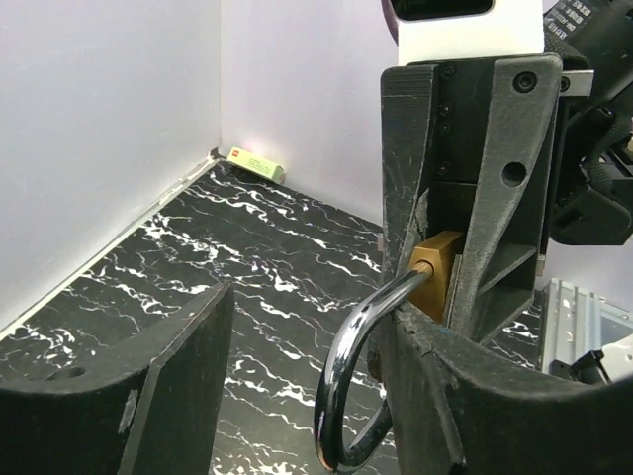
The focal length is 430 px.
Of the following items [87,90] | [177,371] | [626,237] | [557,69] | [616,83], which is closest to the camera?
[177,371]

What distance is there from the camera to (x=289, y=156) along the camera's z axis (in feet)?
2.961

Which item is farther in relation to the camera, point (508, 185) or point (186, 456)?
point (508, 185)

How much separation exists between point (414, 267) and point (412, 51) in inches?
4.01

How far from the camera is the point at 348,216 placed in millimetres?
869

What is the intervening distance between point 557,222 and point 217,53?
0.747 metres

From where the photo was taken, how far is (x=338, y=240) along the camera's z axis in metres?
0.814

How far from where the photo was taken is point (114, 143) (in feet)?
2.249

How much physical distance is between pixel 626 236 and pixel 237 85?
0.746m

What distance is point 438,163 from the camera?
0.629 ft

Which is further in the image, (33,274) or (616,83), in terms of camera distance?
(33,274)

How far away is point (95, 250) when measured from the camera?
71.0 cm

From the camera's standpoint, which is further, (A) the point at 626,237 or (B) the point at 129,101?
(B) the point at 129,101

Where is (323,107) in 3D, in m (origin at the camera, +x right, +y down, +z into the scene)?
(0.013, -0.242, 0.800)

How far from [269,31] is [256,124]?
0.191m

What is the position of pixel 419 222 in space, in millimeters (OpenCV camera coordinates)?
(42, -6, 174)

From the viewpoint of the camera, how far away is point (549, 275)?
0.815 metres

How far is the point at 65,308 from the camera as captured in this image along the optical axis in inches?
24.77

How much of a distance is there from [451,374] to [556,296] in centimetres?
82.8

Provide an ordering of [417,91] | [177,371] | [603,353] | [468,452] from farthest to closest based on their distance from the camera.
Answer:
[603,353]
[417,91]
[177,371]
[468,452]

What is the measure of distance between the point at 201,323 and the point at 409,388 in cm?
5.2

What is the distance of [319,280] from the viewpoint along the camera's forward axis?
736mm

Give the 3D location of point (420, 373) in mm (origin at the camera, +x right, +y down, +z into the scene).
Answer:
(21, 28, 87)
